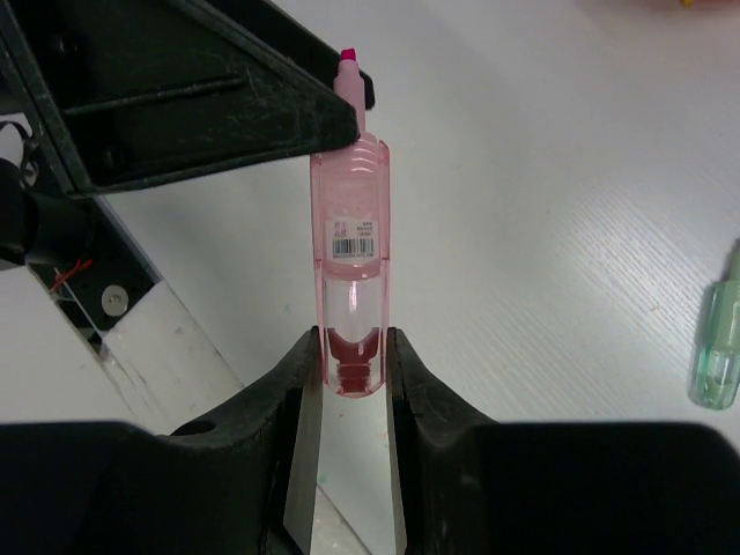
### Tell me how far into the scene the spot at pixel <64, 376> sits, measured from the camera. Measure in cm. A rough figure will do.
44 cm

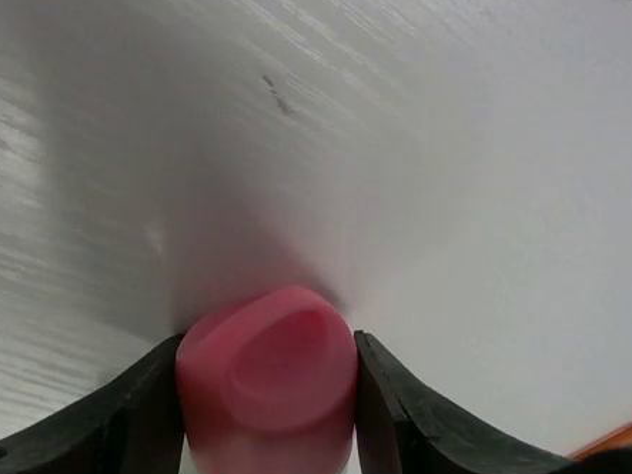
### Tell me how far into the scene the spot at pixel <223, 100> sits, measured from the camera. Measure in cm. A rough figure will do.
12 cm

